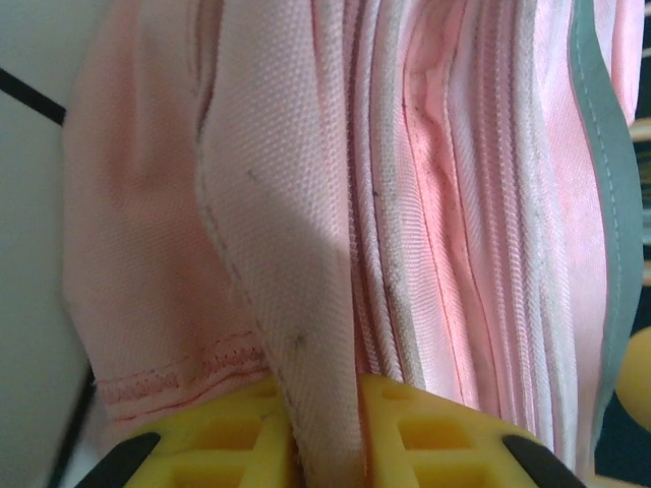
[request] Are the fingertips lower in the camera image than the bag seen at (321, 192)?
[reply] yes
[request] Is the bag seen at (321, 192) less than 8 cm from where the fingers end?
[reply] yes
